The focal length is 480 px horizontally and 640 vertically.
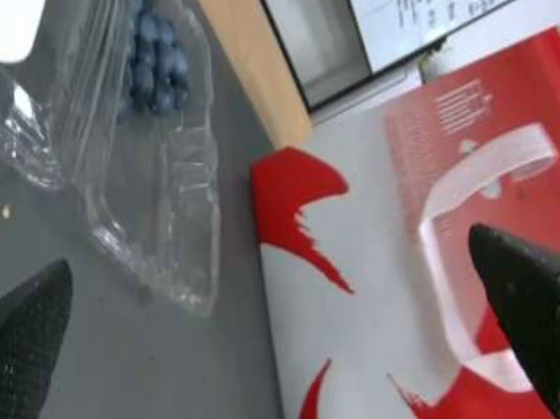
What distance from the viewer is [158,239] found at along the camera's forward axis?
12.51 inches

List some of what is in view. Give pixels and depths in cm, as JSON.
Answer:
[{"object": "takeout container", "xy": [163, 132], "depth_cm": 35.4}]

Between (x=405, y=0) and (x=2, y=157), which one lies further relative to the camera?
(x=405, y=0)

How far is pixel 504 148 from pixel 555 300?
12.03 inches

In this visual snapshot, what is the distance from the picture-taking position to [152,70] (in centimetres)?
33.4

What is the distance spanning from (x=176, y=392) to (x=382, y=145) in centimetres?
25.7

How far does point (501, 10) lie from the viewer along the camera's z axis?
9.381 feet

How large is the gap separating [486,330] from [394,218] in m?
0.099

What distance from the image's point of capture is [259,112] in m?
0.610

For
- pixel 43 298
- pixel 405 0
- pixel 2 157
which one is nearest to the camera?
pixel 43 298

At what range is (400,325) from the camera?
40.2cm

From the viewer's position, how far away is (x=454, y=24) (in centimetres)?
290.8

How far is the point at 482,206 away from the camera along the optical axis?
1.311 feet

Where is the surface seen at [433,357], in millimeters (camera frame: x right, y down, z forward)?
(119, 87, 388)

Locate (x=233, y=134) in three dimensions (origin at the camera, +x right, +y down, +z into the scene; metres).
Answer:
(-0.049, -0.058, 0.497)

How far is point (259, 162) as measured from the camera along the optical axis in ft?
1.650

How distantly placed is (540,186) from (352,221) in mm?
146

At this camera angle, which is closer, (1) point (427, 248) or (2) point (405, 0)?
(1) point (427, 248)
